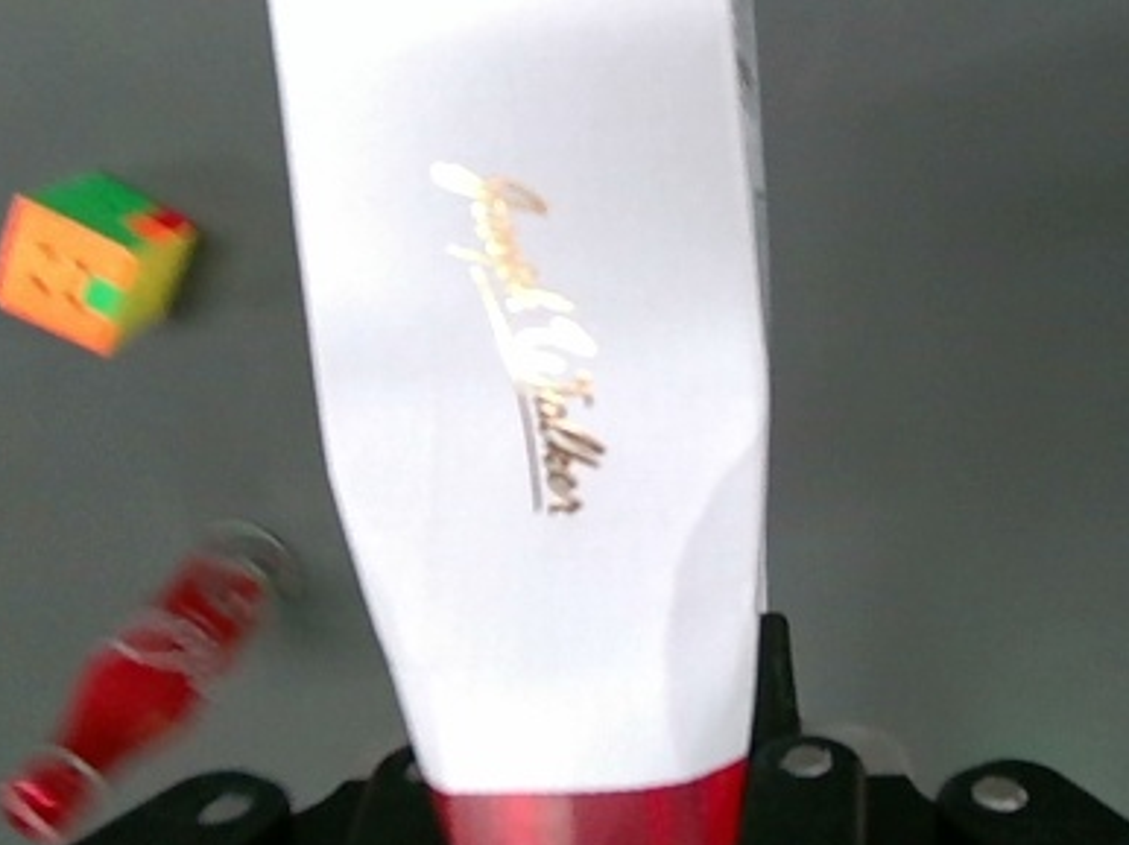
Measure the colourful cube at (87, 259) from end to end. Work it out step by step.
Actual size ≈ 7.6 cm
Opposite edges: (55, 331), (122, 184)
Size in pixels = √((122 - 55)² + (331 - 184)²) = 162 px
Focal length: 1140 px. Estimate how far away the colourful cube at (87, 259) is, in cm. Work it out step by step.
Depth = focal length · actual size / size in pixels = 1140 · 7.6 / 162 = 53.5 cm
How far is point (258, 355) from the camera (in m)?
0.574
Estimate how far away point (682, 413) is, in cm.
9.1
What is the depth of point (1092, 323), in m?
0.539
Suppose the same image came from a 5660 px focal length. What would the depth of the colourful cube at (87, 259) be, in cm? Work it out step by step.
Depth = focal length · actual size / size in pixels = 5660 · 7.6 / 162 = 265.5 cm
